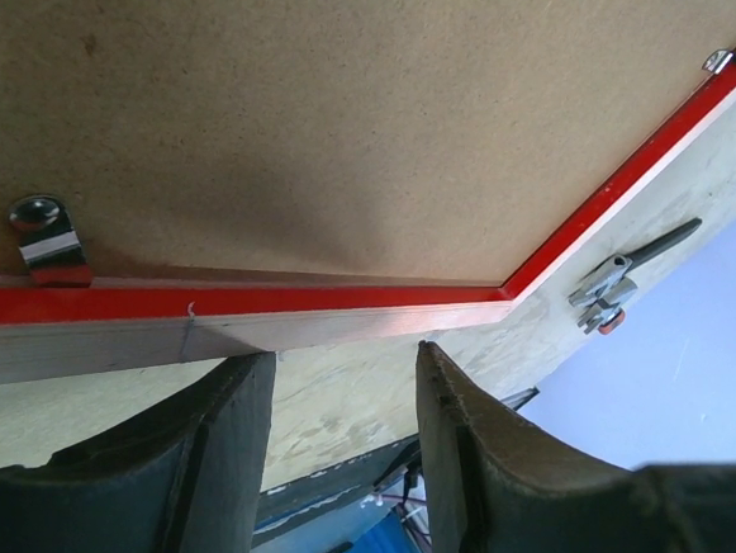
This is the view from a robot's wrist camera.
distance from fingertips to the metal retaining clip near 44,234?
8.4 centimetres
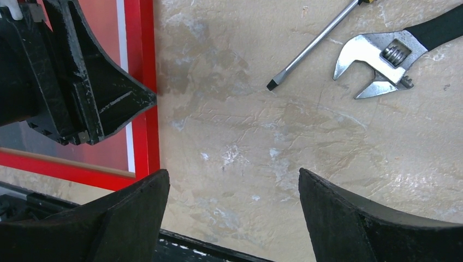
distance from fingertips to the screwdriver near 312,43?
13.1 centimetres
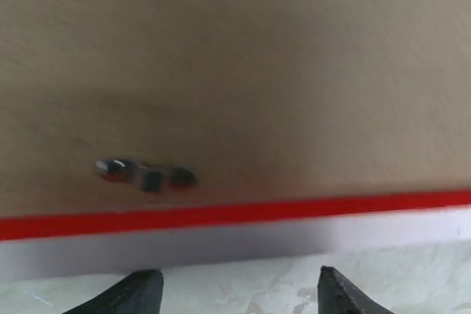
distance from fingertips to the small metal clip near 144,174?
4.8 centimetres
